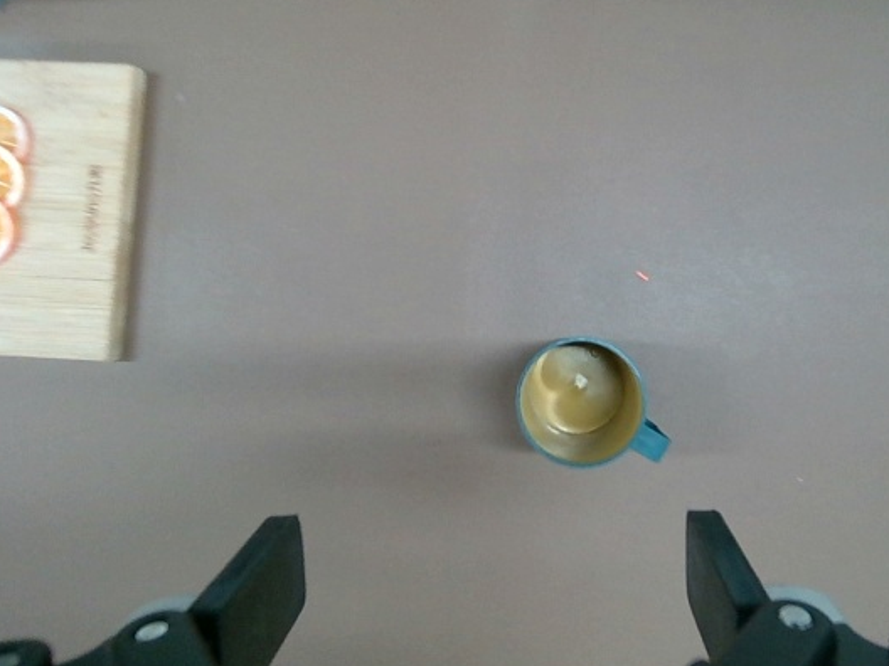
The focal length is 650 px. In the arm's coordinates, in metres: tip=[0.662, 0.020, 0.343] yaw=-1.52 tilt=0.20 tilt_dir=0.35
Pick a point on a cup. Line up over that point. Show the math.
Cup: pixel (580, 394)
Spot straight below the gripper: (547, 398)
Offset right in the image ≈ 0.025 m
Offset up in the image ≈ 0.003 m
Image right, in the arm's axes = (cos(yaw), sin(yaw)) = (cos(-1.52), sin(-1.52)) = (0.051, -0.999)
Image up, in the arm's axes = (-sin(yaw), cos(yaw)) = (0.999, 0.051)
Move = offset right × image right + offset up × image up = 0.025 × (0.051, -0.999) + 0.003 × (0.999, 0.051) = (0.004, -0.025) m
Target = tip + move = (0.662, 0.020) + (0.004, -0.025) = (0.666, -0.005) m
Length of the move = √(0.004² + (-0.025)²) = 0.025 m
Lined up before moving (within 0.02 m)? 0.025 ≥ 0.02, so no
